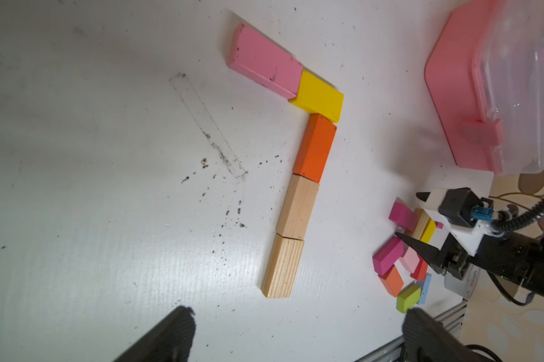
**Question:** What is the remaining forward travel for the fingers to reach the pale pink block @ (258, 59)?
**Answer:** 13.7 cm

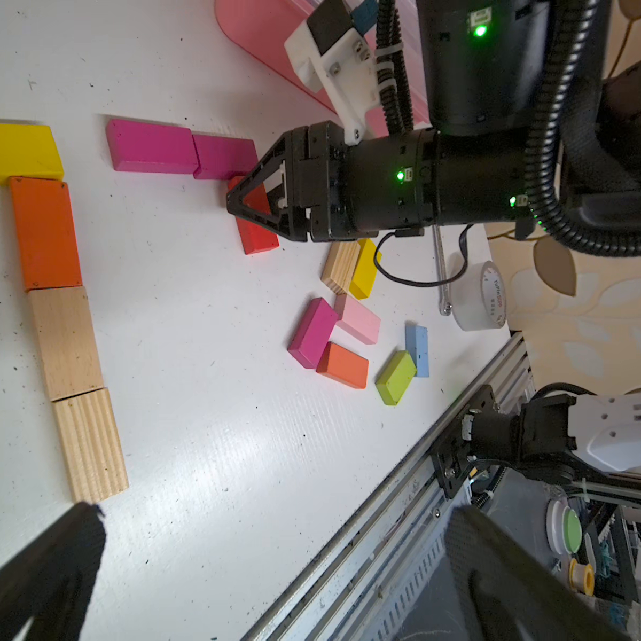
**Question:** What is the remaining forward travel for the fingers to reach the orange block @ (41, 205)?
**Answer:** 15.0 cm

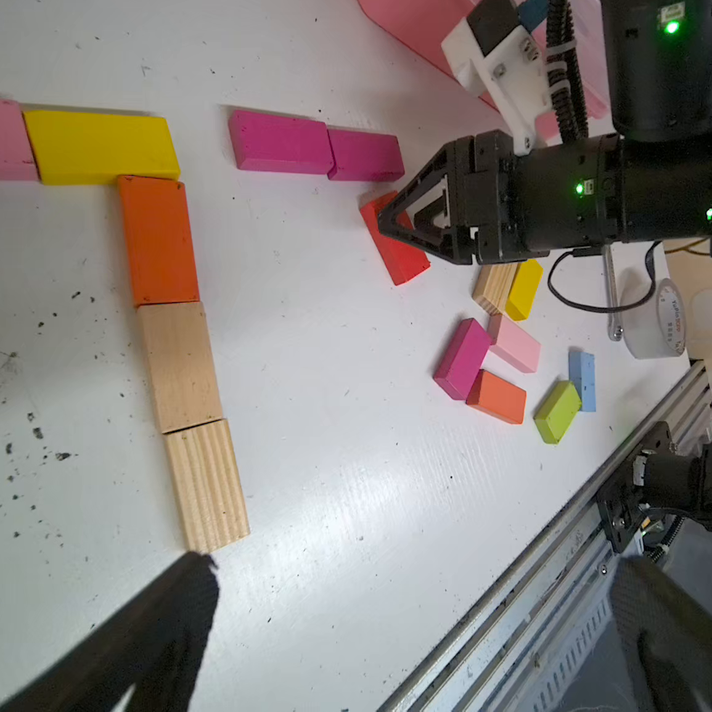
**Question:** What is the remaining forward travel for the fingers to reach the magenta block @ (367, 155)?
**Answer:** 25.6 cm

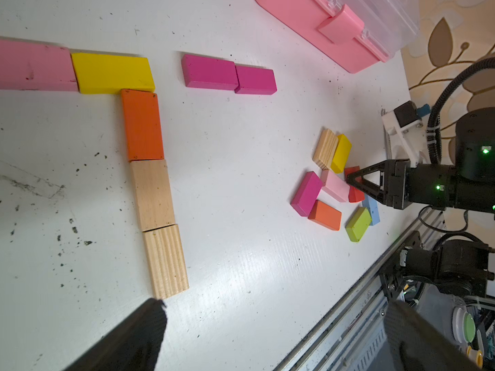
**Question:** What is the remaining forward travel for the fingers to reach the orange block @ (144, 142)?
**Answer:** 13.9 cm

